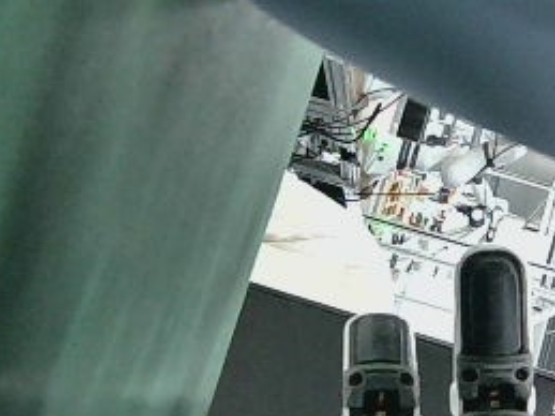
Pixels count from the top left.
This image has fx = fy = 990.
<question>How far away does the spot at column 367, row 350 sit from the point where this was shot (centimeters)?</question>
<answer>Around 23.8 cm.</answer>
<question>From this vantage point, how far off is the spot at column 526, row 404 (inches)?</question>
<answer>8.9 in.</answer>
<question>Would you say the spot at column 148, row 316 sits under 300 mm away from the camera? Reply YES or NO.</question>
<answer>YES</answer>
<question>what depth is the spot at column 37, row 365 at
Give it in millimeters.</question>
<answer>That's 99 mm.</answer>
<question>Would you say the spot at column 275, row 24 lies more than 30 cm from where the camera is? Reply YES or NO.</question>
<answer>NO</answer>
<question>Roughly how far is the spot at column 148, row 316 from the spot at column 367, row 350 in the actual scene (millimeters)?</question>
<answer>Roughly 109 mm in a straight line.</answer>
